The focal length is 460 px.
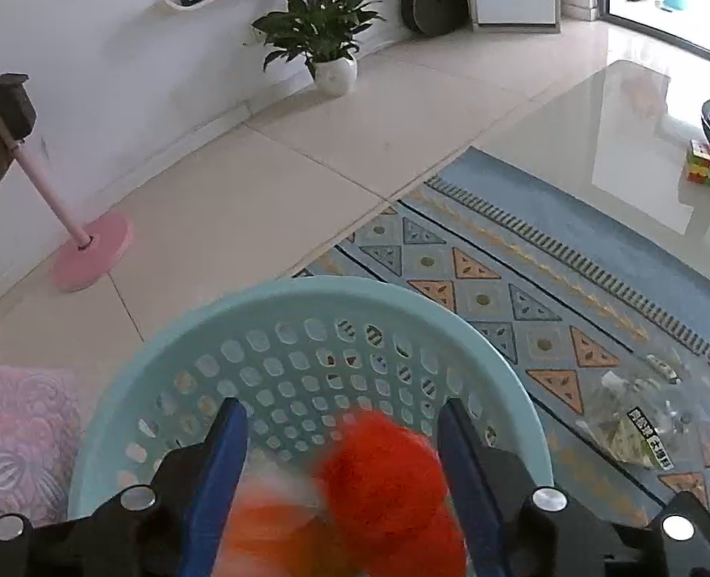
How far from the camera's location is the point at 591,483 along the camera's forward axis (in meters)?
0.378

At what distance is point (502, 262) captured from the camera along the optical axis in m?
0.589

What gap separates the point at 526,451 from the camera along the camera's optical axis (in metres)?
0.190

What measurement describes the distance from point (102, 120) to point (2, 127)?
0.454 m

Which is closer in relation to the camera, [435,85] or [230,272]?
[230,272]

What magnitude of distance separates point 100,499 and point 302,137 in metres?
1.573

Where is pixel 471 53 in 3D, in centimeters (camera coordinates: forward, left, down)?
(188.5, -54.6, -109.7)

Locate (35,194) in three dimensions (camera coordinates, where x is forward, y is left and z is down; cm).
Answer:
(134.7, 115.9, -35.4)

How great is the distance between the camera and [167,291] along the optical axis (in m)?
1.249

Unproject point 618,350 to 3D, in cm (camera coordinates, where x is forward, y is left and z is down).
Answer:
(46.5, -30.5, 7.0)

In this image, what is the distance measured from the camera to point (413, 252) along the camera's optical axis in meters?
0.634

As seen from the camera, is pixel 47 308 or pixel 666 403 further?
pixel 47 308

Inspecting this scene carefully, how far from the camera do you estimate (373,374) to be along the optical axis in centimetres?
30.4

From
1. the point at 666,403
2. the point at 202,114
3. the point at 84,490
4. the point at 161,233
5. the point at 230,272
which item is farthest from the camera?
the point at 202,114

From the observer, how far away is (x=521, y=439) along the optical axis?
194mm

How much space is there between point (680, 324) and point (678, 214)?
21.7 cm

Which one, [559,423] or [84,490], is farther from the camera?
[559,423]

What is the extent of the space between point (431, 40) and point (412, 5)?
0.209 metres

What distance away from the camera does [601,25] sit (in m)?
2.010

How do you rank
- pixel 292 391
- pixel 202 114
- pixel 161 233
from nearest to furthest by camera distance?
pixel 292 391
pixel 161 233
pixel 202 114

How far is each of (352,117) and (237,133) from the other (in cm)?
48.3

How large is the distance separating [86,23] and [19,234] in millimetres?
810

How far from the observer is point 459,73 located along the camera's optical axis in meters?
1.768
